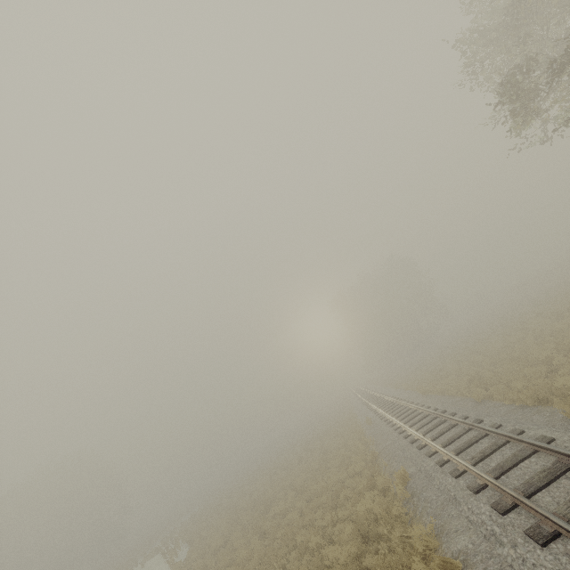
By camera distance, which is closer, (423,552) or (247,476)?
(423,552)

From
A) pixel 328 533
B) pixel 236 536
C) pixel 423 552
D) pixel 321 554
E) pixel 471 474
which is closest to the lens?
pixel 423 552

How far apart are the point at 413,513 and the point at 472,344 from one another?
82.0 feet

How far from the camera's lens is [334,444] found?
24.4m

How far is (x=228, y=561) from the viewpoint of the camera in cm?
1368

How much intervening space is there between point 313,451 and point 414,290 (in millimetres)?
31318

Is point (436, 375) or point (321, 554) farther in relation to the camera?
point (436, 375)

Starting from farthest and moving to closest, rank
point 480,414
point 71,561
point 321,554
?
point 71,561 > point 480,414 > point 321,554

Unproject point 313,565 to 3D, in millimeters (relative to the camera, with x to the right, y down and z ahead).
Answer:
(951, 9199, 9359)

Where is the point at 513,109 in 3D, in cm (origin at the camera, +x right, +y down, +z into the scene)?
(850, -654, 1060)

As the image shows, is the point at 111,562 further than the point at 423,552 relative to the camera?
Yes

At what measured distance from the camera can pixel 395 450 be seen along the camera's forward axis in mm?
13930

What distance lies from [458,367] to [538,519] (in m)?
20.2

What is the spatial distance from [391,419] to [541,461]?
12.9 m

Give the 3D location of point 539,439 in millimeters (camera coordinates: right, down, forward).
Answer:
(6758, 4107, 7574)

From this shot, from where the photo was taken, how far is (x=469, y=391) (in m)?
16.2
